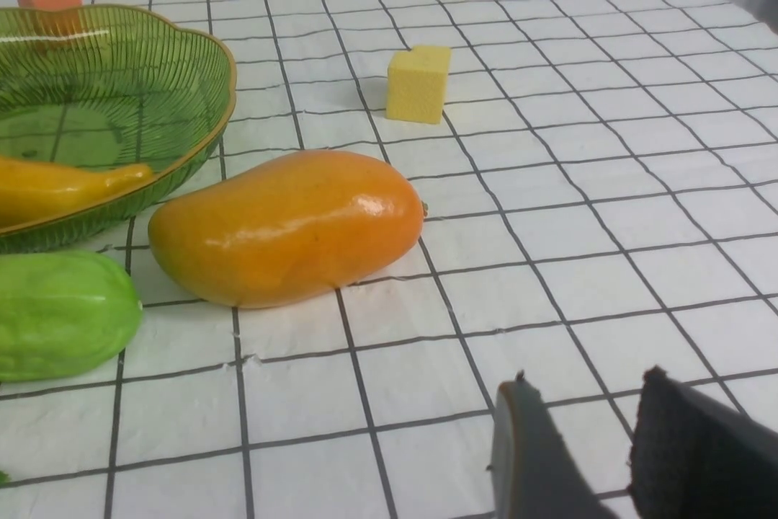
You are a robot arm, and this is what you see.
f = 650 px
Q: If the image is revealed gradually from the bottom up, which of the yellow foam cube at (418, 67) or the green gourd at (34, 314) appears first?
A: the green gourd
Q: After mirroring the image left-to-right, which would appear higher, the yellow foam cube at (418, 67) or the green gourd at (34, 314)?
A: the yellow foam cube
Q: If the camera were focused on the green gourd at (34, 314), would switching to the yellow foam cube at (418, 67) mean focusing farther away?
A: yes
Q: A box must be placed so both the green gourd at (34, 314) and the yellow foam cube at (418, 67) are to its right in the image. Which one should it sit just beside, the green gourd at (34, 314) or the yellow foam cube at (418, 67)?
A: the green gourd
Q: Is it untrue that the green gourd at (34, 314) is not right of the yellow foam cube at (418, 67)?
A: no
